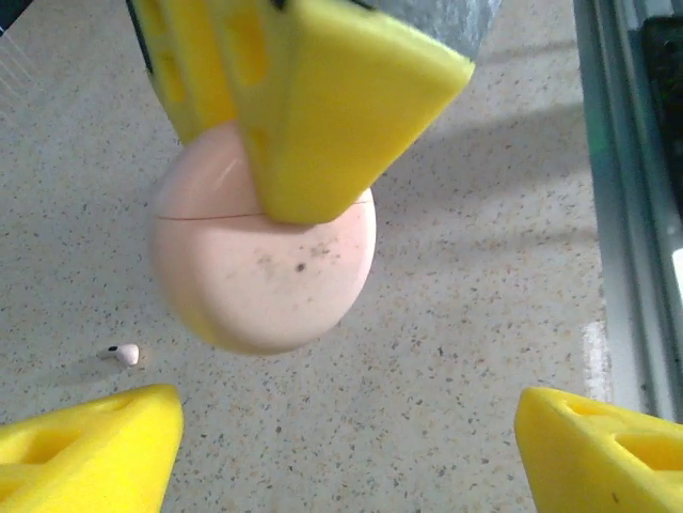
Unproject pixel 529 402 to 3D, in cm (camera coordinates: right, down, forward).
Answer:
(3.8, 3.0, 8.4)

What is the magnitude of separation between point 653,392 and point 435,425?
0.403 ft

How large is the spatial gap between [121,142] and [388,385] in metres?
0.347

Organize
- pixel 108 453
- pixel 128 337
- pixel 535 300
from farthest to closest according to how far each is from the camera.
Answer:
pixel 128 337
pixel 535 300
pixel 108 453

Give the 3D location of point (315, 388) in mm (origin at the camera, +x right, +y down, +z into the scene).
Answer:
(-16, 83, 261)

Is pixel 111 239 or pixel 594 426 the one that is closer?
pixel 594 426

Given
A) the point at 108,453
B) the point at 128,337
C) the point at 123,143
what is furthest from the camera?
the point at 123,143

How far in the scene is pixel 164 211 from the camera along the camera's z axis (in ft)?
0.234

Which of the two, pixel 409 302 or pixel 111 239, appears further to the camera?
pixel 111 239

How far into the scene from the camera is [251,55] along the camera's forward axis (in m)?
0.064

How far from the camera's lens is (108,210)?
365mm

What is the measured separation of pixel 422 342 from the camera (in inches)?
10.40

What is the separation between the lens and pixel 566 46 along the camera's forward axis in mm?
372

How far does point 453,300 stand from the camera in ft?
0.900

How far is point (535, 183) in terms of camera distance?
0.308 m

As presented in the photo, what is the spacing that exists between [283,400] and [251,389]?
0.076ft

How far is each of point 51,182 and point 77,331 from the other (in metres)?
0.174

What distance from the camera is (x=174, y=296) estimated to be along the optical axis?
0.075 metres

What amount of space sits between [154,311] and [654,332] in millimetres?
333

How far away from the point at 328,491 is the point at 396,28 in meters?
0.241

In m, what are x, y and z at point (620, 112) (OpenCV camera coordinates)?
(0.230, -0.118, 0.338)

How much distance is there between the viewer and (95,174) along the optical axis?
391 millimetres

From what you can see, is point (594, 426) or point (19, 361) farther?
point (19, 361)
